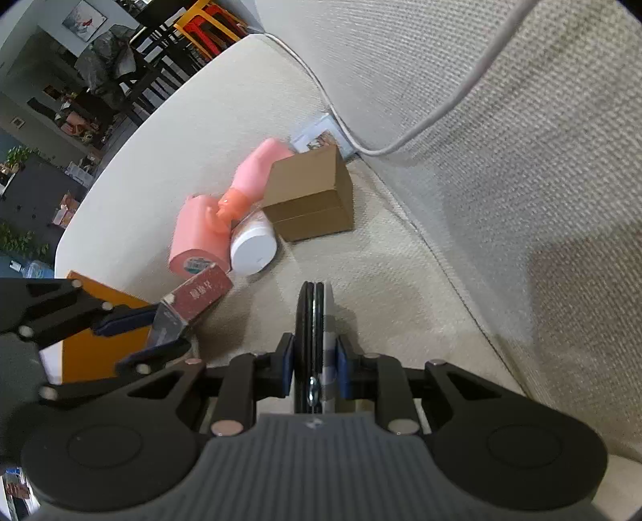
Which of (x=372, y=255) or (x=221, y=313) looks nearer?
(x=372, y=255)

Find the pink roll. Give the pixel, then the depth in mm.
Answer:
[199,241], 242 mm

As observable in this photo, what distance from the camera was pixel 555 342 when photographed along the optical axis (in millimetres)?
95

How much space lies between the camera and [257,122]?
271 millimetres

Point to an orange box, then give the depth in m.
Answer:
[96,349], 0.200 m

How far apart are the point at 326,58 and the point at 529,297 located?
0.21 meters

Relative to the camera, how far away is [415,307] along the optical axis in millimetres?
185

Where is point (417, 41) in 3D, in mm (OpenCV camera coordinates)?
(39, -90, 87)

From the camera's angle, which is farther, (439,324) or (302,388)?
(439,324)

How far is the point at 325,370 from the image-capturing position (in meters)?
0.12

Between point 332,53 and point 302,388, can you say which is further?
point 332,53

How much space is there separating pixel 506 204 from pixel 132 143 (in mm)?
453

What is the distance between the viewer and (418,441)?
52 mm

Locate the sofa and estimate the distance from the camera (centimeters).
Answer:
[401, 249], 20.1 centimeters

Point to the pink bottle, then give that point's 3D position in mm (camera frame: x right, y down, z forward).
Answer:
(257,172), at (-51, -82, 239)

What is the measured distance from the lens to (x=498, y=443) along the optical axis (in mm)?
47

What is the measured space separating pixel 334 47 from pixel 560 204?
0.575 ft

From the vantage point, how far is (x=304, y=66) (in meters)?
0.26

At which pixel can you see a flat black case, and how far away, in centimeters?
[314,321], 13.2 centimeters

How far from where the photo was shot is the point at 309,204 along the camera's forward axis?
198 millimetres

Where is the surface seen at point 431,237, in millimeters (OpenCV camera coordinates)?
(74, -22, 185)

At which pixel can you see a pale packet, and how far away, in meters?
(319, 136), 0.230 meters

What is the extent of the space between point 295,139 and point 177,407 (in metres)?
0.26
